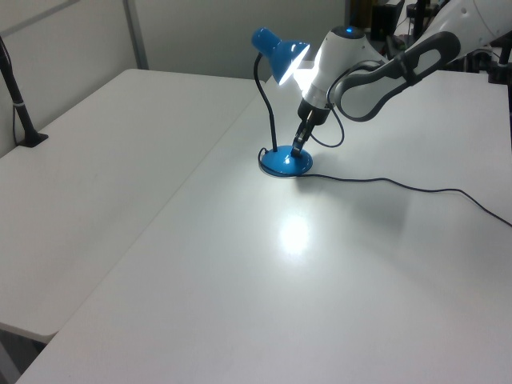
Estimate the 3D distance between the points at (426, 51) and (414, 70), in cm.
4.0
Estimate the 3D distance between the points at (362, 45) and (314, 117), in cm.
20.1
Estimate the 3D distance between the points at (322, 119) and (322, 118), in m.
0.003
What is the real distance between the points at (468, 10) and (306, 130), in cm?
43.4
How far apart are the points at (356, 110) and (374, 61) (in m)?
0.130
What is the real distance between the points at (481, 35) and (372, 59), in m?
0.220
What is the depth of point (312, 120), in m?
1.154
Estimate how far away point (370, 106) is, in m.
0.974
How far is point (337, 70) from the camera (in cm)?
104.7
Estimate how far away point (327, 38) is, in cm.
103.3
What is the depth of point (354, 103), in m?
0.977
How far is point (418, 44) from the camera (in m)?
0.905
